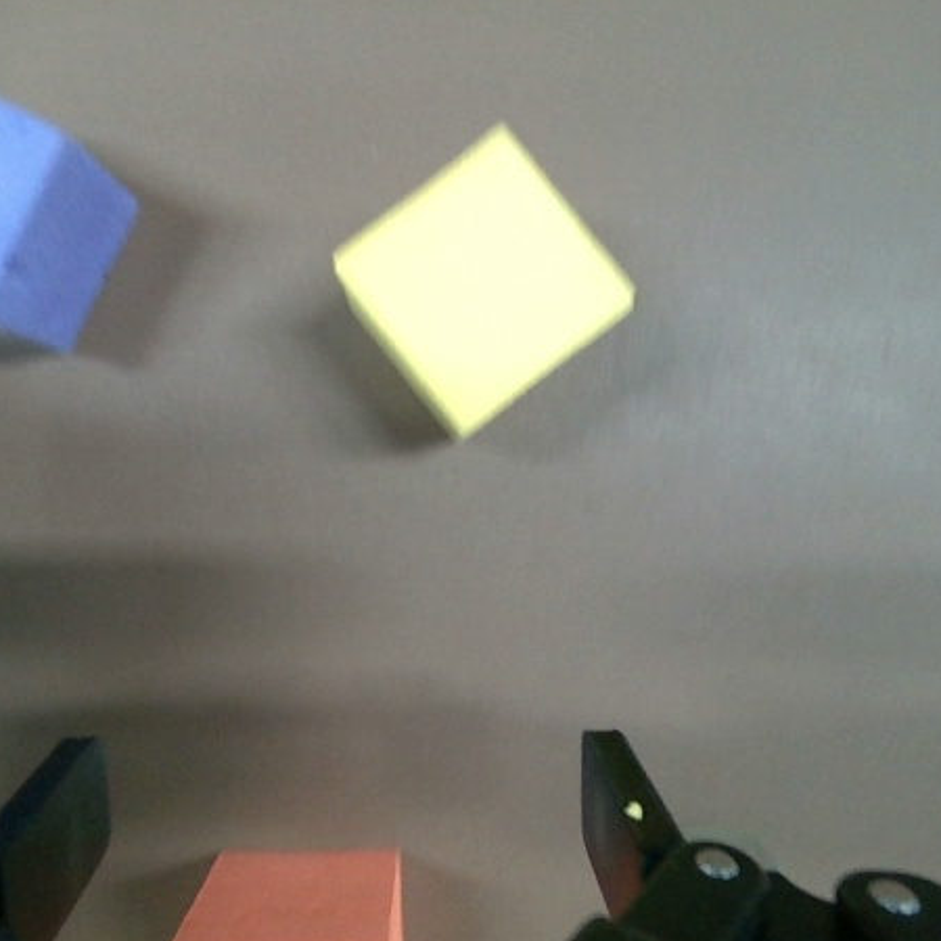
Check whether the width of the yellow block at (x=482, y=283) is under 4 in.
=> Yes
how far is it the orange block at (x=262, y=900) to the yellow block at (x=482, y=283)
[inches] Roughly is fine. Reply in plain English.
=> The direct distance between the orange block at (x=262, y=900) and the yellow block at (x=482, y=283) works out to 8 in.
Depth estimate for the orange block at (x=262, y=900), please. [inches] Roughly is fine. Reply in plain English.
=> The scene depth at the orange block at (x=262, y=900) is 10 in.
